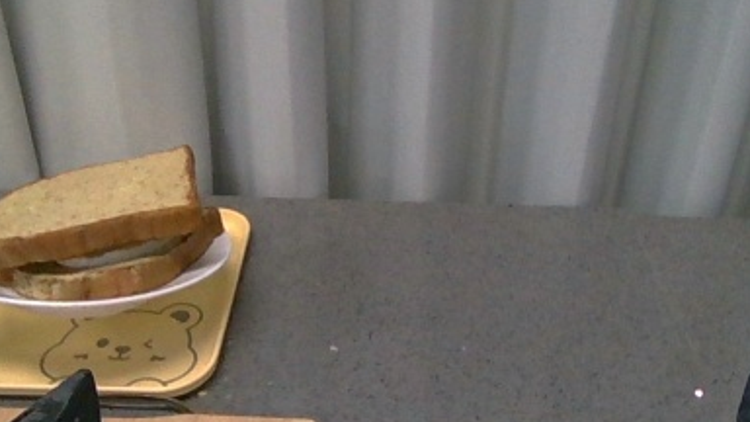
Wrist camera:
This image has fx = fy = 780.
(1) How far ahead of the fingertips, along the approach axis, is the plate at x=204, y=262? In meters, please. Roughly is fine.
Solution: 0.37 meters
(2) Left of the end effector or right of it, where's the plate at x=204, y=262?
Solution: left
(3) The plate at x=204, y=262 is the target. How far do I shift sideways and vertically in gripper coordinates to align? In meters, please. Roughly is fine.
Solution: left by 0.10 meters and down by 0.22 meters
